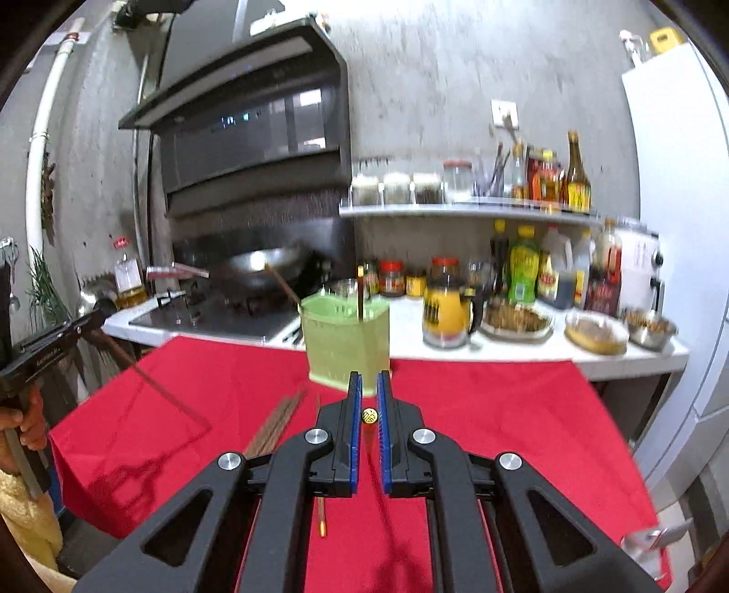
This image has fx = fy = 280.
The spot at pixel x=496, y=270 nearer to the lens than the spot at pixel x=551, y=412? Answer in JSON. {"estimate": false}
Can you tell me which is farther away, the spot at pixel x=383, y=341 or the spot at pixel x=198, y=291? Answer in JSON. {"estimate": "spot at pixel x=198, y=291"}
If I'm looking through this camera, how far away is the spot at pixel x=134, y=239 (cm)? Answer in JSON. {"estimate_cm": 101.9}
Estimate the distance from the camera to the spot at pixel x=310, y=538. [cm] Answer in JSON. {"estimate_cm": 20.9}
